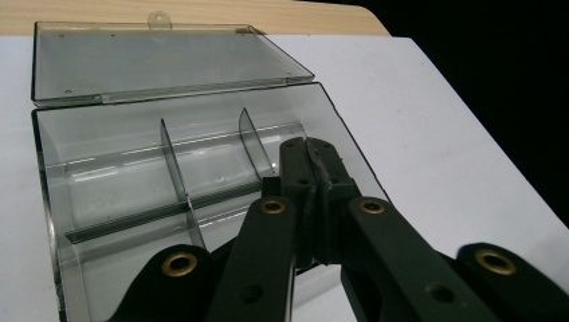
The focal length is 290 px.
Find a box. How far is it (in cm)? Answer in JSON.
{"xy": [172, 102], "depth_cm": 18.7}
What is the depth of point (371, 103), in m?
0.306
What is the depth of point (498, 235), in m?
0.278
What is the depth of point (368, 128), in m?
0.285
